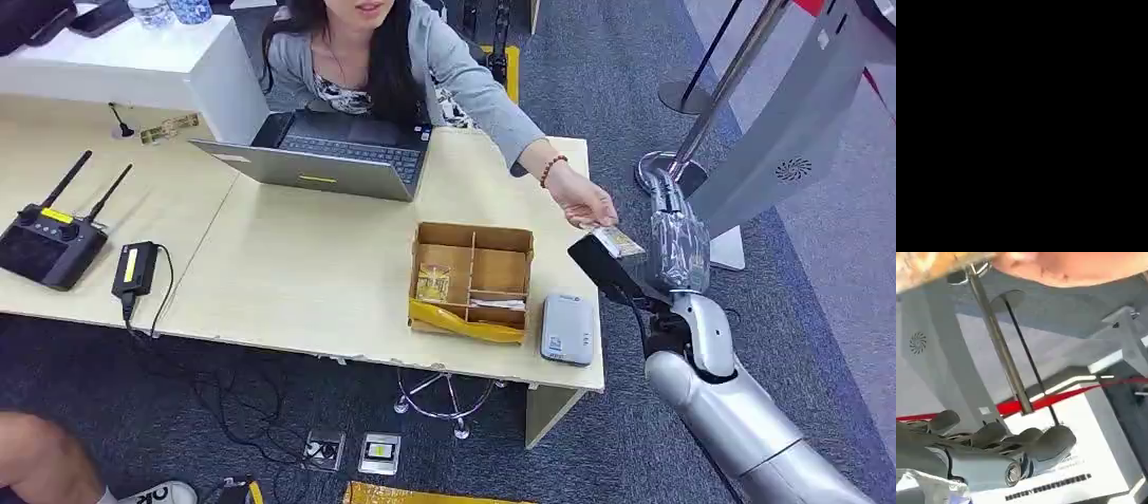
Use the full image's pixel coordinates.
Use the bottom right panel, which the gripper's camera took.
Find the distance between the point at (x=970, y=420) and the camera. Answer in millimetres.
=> Looks like 1079 mm.
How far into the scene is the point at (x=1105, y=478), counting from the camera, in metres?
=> Roughly 5.334 m from the viewpoint.
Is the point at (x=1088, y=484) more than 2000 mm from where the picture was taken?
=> yes
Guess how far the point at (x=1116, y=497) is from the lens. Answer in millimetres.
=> Depth: 5235 mm.
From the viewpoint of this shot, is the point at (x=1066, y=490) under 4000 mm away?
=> no
